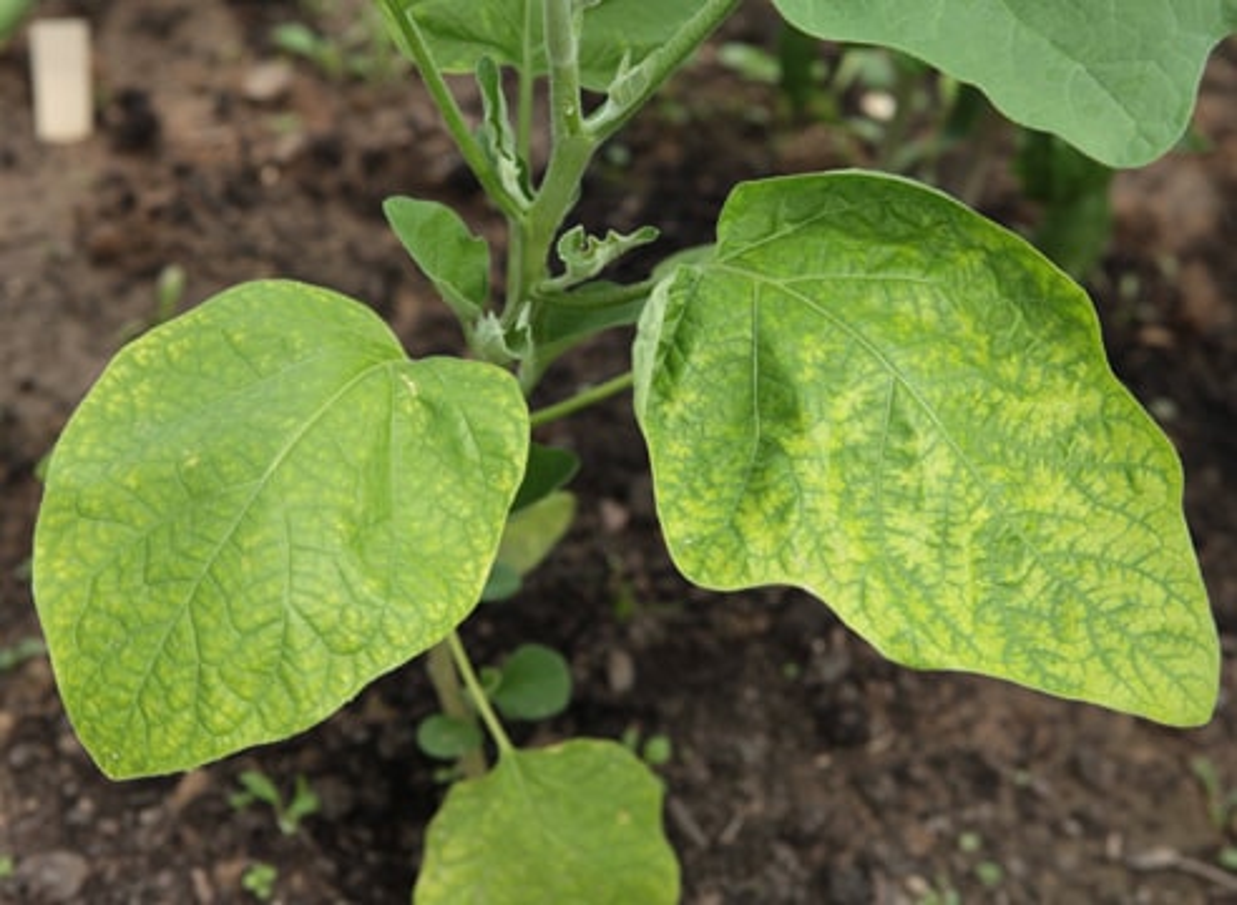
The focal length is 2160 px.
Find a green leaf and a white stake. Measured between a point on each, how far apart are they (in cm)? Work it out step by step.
Green leaf: at (923, 446), depth ≈ 51.5 cm
White stake: at (61, 79), depth ≈ 87.5 cm
Offset in the image plane ≈ 33.3 cm
Depth offset = 87.5 - 51.5 = 36.0 cm
Distance = √(offset in the image plane² + depth offset²) = √(33.3² + 36.0²) = 49.0 cm
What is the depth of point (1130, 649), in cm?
50.7
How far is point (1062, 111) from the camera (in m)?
0.485
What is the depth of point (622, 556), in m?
0.759
